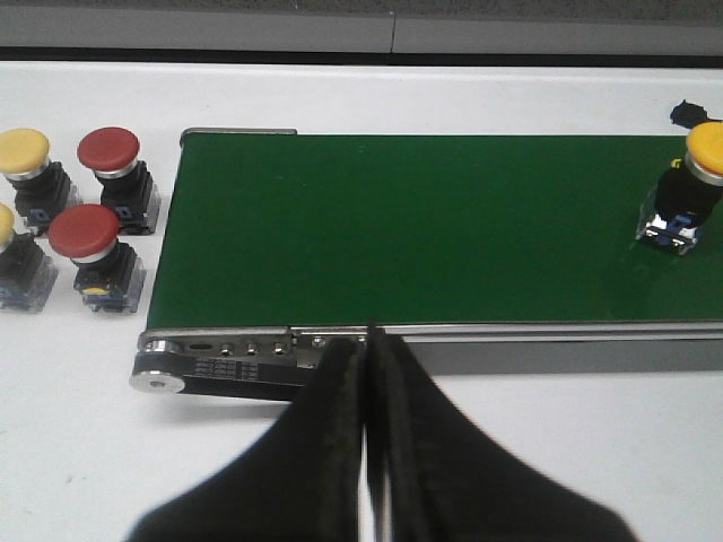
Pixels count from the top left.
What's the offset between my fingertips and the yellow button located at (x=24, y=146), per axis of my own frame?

Left by 21.7 centimetres, up by 0.5 centimetres and forward by 27.4 centimetres

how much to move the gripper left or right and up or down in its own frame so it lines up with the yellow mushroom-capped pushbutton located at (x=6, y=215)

Left by 20.9 centimetres and down by 2.7 centimetres

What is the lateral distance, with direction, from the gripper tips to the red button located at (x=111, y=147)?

Left by 16.2 centimetres

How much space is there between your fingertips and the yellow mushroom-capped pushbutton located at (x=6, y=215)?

~31.0 centimetres

